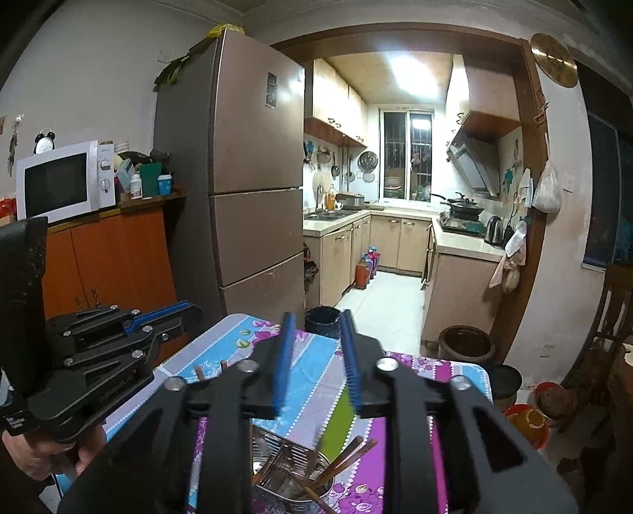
What's the camera's distance to pixel (389, 101) (cm)? Number only.
Answer:
265.2
Work out whether pixel (385, 200) or pixel (186, 164) is the more distant one.
Answer:
pixel (385, 200)
Depth estimate for pixel (377, 385), please. [cm] Number only.
Answer:
7.0
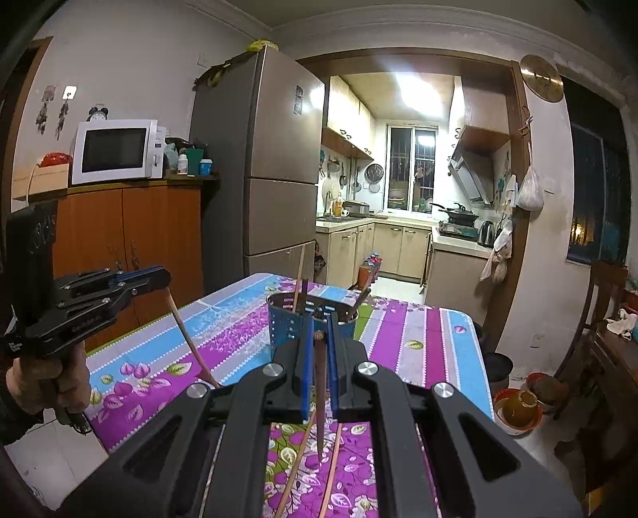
What's the camera's distance to pixel (337, 67) (cm)? Number only.
Answer:
140.5
Work out whether pixel (300, 471) or pixel (302, 197) is the more distant one.
Answer:
pixel (302, 197)
Depth estimate for pixel (241, 303), please. [cm] Number only.
Answer:
67.3
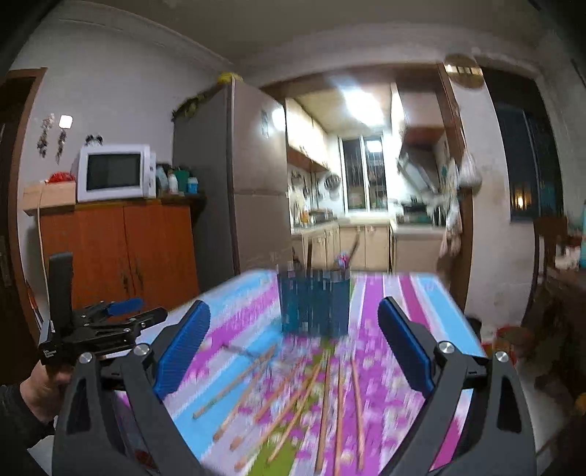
What's the camera's distance to pixel (128, 260) (cm)? Number only.
Answer:
77.8
Work out whether pixel (197, 338) or pixel (381, 180) is the more distant one.
Answer:
pixel (381, 180)
Depth estimate for pixel (225, 418), please. [cm] Number only.
Answer:
22.5
